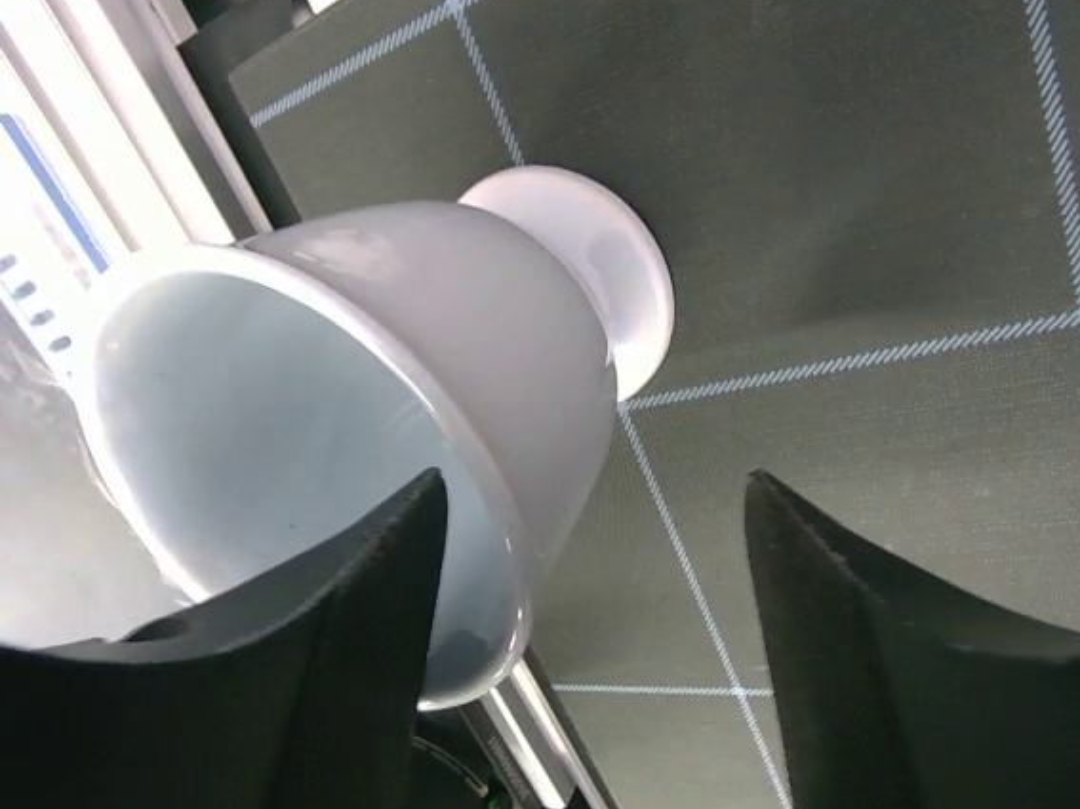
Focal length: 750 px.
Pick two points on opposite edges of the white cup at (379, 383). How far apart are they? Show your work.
True size ≈ 7.8 cm
Edge pixels: (123, 262), (591, 484)
Apparent size = √((591 - 123)² + (484 - 262)²) = 518 px
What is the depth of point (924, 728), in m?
0.069
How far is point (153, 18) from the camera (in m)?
0.216
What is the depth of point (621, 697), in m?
0.257
